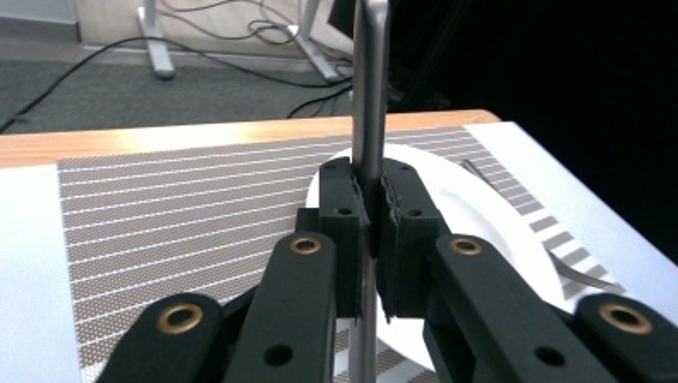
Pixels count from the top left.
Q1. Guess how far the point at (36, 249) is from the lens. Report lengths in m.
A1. 0.21

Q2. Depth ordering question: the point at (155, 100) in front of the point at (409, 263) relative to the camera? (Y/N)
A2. N

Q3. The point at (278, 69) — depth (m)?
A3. 1.73

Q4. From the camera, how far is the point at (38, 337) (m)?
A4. 0.19

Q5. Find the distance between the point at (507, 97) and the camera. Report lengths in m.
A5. 1.37

